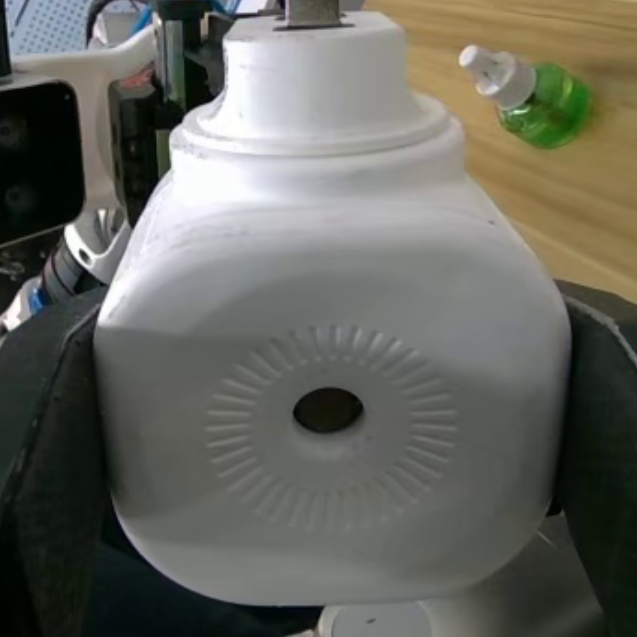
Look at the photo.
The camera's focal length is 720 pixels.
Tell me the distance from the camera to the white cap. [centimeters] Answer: 38.9cm
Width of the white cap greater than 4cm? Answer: no
